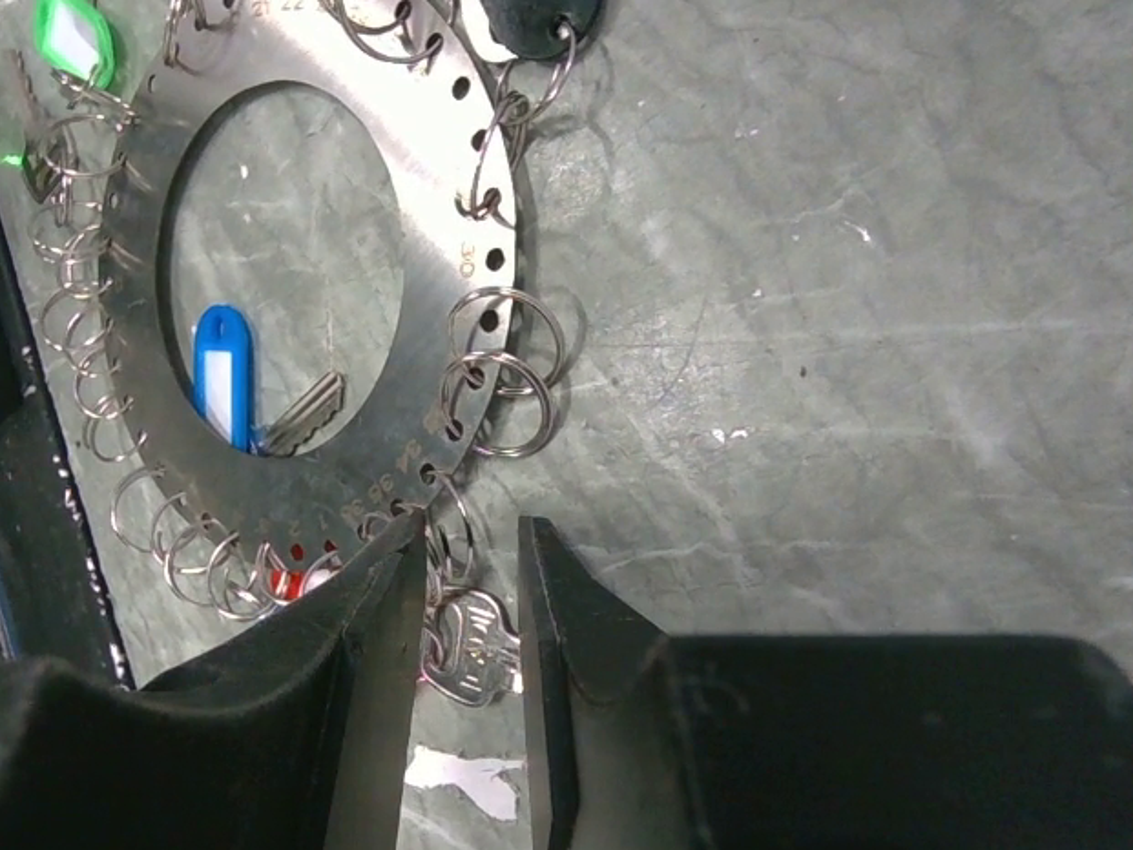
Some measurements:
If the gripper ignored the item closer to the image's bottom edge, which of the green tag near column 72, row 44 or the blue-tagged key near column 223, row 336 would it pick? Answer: the green tag
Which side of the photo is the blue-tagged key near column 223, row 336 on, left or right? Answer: left
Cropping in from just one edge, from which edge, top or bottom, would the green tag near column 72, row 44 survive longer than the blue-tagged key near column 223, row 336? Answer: bottom
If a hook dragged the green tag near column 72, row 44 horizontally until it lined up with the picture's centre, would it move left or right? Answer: right
